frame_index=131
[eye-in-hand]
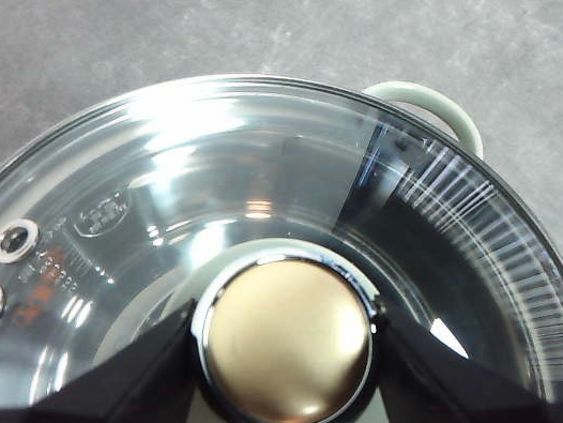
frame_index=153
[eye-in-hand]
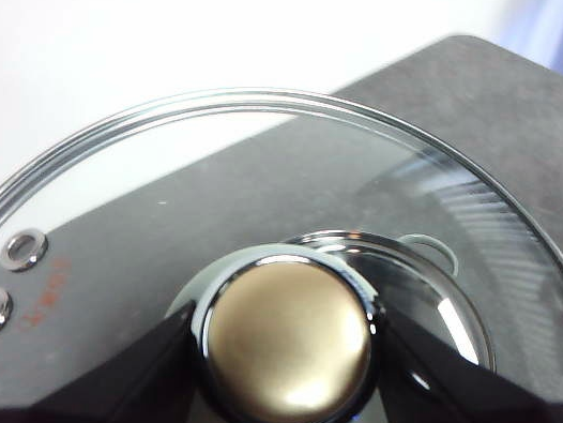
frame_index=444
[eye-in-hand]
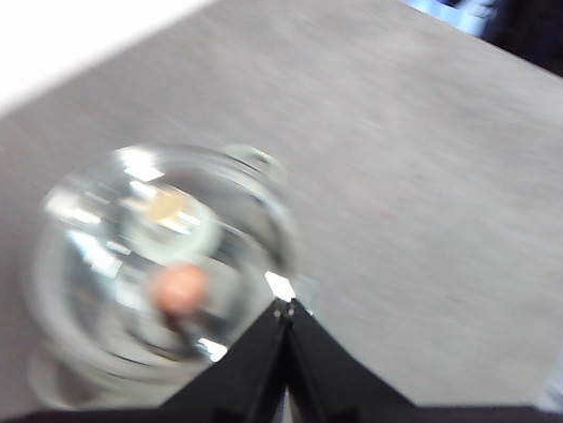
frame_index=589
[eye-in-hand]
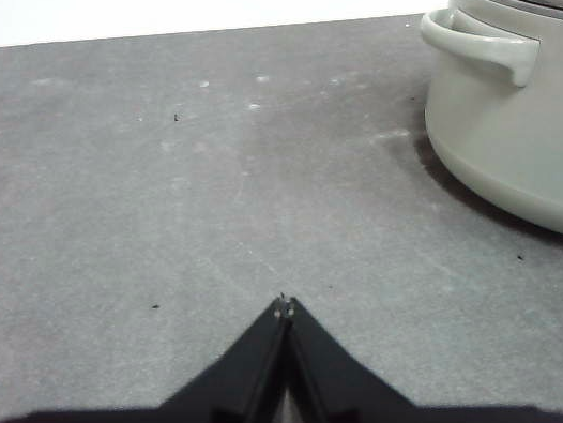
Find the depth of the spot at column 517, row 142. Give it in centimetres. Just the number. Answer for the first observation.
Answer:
38.6
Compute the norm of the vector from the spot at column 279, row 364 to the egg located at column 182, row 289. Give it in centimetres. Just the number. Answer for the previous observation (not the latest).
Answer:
37.5
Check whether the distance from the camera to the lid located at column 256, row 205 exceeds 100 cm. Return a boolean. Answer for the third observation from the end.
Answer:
false
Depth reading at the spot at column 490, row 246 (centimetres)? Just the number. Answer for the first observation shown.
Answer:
20.6
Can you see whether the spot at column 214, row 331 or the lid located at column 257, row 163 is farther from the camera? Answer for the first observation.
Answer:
lid located at column 257, row 163
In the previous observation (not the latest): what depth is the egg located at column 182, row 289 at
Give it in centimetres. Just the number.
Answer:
46.9
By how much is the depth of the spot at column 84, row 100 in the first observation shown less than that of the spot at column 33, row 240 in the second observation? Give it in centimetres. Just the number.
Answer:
33.2
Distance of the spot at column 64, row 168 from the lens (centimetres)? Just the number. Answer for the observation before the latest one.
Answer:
66.2
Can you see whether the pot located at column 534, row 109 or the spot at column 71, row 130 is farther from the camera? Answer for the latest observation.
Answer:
spot at column 71, row 130
